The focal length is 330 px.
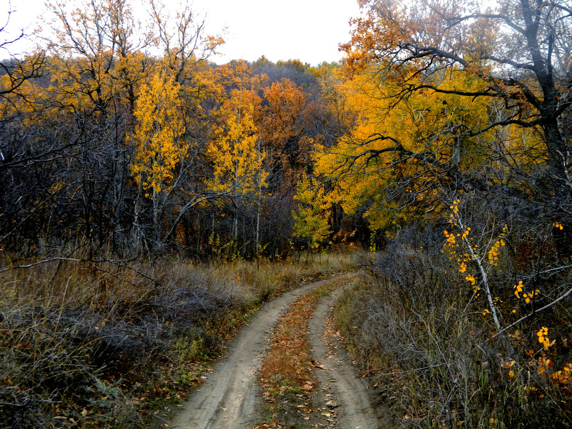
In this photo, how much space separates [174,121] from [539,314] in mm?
12963

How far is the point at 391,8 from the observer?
9.31 m

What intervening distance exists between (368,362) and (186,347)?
3816mm

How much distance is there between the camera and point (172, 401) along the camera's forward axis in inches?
209

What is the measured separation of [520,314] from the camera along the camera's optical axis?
20.1 feet

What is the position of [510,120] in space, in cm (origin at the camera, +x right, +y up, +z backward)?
(586, 245, -855)

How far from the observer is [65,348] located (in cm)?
465

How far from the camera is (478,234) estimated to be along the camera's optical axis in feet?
19.8

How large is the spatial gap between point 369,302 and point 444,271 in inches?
89.5

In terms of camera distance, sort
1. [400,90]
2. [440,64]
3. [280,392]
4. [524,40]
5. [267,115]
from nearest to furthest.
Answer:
[280,392] < [524,40] < [400,90] < [440,64] < [267,115]

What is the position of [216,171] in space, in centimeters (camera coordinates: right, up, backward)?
(-354, 222, -1670)

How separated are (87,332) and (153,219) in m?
7.24

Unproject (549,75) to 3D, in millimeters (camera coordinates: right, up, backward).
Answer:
(6276, 3320, -7797)

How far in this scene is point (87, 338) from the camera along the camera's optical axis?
491cm

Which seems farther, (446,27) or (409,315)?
(446,27)

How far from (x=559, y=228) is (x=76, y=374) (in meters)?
8.31

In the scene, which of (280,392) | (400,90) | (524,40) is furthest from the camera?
(400,90)

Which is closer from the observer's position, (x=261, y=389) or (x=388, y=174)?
(x=261, y=389)

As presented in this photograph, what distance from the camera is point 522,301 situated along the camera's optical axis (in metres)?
5.87

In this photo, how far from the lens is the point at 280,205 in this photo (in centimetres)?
2280

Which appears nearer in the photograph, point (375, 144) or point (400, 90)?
point (400, 90)

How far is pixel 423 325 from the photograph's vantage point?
6285 millimetres

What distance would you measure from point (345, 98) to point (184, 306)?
30274mm
